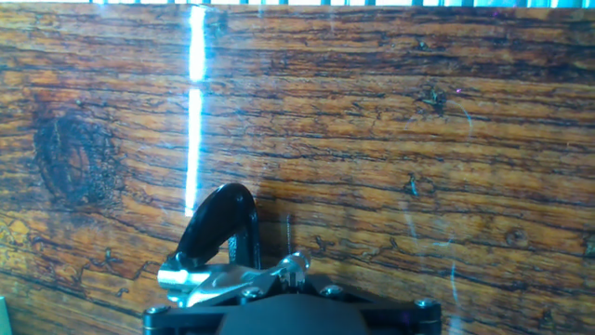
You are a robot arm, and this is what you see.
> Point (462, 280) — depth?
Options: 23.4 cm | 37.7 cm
37.7 cm
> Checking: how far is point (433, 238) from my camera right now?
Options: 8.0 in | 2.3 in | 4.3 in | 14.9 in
14.9 in
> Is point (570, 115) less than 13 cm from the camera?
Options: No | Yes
No
